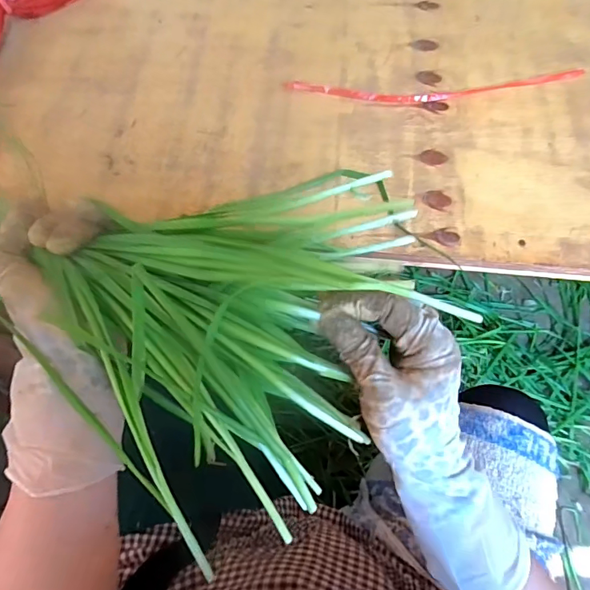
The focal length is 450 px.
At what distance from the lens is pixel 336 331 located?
261mm

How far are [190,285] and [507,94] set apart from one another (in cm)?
41.2

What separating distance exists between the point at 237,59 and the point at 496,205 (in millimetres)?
317

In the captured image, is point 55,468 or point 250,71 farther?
point 250,71

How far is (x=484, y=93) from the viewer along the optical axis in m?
0.475

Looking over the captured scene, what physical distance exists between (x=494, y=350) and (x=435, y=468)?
2.551 ft

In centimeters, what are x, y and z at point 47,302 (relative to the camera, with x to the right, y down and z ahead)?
(-15.1, 0.5, 28.0)

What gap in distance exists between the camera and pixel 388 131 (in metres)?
0.454

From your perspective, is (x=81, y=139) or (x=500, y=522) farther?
(x=81, y=139)

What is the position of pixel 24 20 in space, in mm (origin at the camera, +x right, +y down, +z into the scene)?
(-303, -308, 510)

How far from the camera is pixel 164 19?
526 millimetres

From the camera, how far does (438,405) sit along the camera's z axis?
9.80 inches

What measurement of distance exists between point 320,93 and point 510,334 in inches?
29.88

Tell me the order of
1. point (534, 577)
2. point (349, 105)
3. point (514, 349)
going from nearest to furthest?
point (534, 577), point (349, 105), point (514, 349)

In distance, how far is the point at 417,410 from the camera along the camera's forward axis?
0.246 metres

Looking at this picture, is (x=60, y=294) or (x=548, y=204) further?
(x=548, y=204)

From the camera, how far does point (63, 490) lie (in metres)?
0.275

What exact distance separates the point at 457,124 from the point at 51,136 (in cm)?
40.6

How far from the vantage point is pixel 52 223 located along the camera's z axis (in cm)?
29.2

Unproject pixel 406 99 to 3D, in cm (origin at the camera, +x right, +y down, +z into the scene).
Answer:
(11.9, -20.7, 47.1)

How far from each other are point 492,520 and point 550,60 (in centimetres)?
49.1

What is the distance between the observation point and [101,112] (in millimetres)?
462

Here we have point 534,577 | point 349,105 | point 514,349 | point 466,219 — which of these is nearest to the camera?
point 534,577
